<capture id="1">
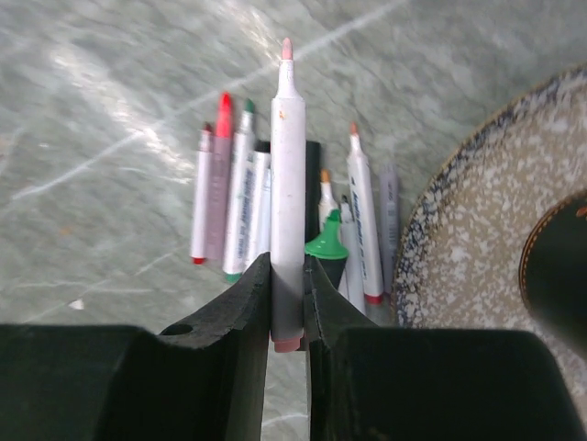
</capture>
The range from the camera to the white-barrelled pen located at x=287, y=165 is 12.8 cm.
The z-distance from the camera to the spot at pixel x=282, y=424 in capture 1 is 25.9 cm.
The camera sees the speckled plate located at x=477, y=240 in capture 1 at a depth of 21.7 cm.
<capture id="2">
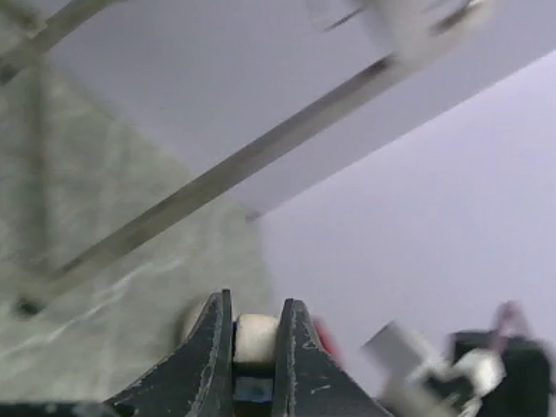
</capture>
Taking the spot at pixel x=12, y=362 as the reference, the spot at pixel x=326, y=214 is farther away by 57.1 cm.
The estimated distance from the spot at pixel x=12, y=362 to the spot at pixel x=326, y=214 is 64.4 cm.
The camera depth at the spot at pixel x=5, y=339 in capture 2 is 41.4 cm.
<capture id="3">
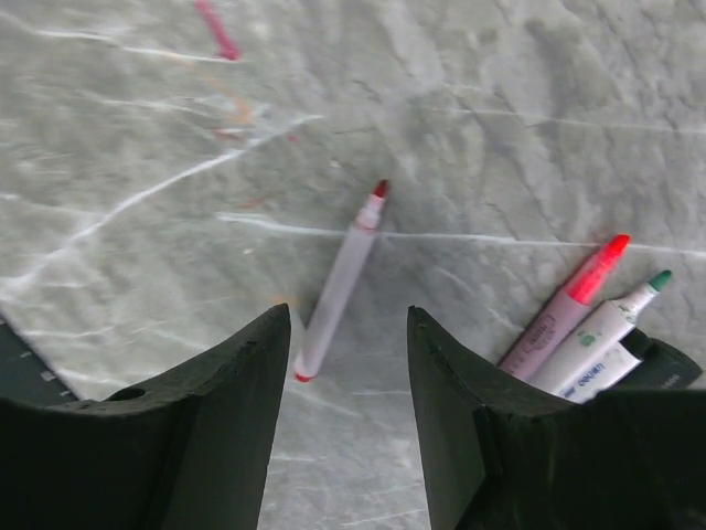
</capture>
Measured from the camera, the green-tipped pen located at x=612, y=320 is 15.3 cm away.
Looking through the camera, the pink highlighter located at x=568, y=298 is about 15.0 cm away.
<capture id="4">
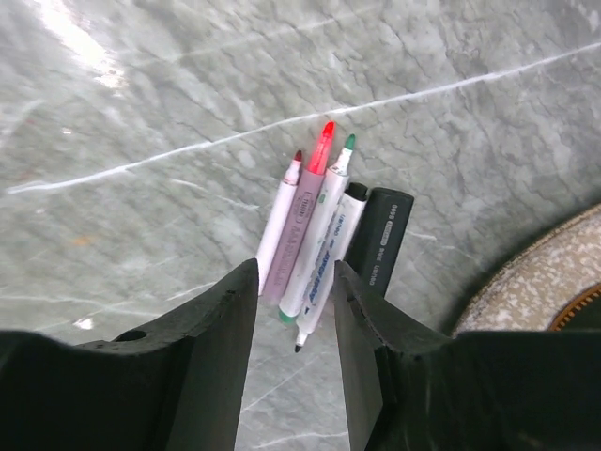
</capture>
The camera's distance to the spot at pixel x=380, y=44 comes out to 17.3 cm.
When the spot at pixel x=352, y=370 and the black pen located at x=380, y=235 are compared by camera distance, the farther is the black pen located at x=380, y=235.
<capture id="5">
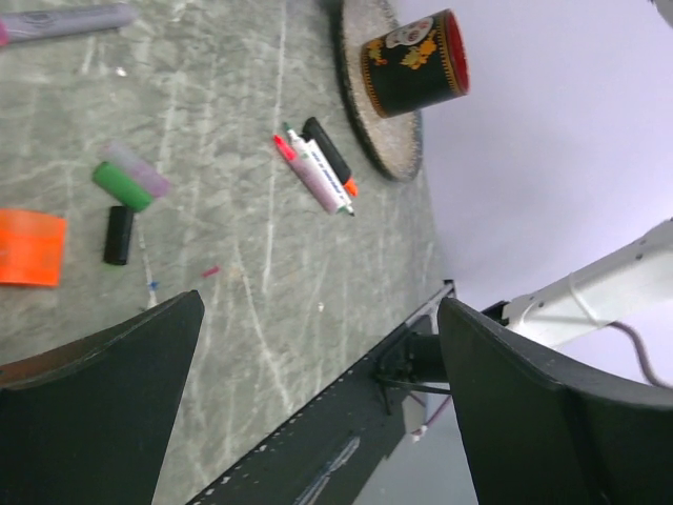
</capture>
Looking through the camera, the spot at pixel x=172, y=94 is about 26.7 cm away.
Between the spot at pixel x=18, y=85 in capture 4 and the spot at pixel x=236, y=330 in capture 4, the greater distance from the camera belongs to the spot at pixel x=18, y=85 in capture 4.
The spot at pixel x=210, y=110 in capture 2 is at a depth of 81.2 cm.
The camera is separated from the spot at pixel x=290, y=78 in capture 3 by 12.2 cm.
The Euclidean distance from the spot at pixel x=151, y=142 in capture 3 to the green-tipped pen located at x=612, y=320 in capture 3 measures 16.6 cm.
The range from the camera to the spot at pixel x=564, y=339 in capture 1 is 19.6 cm.
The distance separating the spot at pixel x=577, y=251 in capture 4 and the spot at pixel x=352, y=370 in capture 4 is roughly 21.0 cm.
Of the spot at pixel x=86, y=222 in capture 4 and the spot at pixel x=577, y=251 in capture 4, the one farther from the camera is the spot at pixel x=577, y=251 in capture 4.
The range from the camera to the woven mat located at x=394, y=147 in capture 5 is 59.6 cm.
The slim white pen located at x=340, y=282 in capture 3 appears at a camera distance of 15.7 cm.
